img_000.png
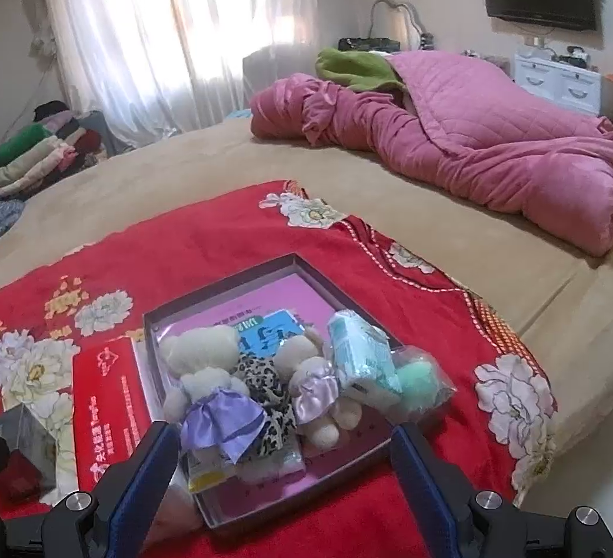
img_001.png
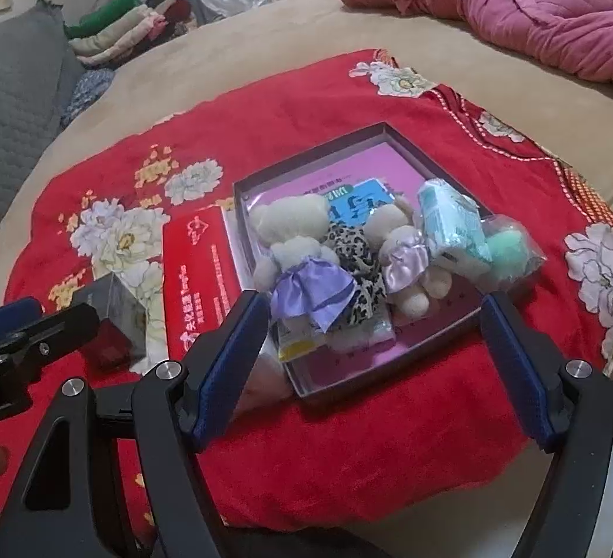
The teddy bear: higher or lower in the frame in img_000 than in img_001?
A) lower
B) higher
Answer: A
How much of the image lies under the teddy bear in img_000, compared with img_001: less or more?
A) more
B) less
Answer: B
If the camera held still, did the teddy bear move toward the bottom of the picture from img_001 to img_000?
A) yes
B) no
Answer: A
